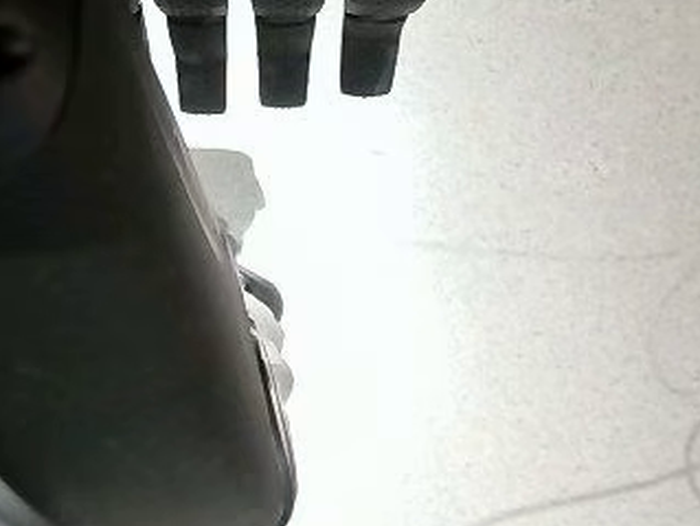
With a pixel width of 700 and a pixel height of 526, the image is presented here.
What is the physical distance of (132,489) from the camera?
0.102 meters

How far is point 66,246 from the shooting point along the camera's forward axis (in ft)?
0.196

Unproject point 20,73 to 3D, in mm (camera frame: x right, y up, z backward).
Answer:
(-26, 15, -48)

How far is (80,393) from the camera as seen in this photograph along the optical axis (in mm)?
79

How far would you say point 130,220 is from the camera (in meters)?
0.065

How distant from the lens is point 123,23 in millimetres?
57

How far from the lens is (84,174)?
0.057 metres

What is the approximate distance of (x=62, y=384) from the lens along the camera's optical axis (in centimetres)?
7.6

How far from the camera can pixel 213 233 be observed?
0.088m

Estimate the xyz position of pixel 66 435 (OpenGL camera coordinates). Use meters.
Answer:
(-0.038, -0.023, -0.086)

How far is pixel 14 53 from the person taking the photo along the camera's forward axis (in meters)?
0.047

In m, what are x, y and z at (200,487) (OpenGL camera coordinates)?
(-0.025, -0.037, -0.109)
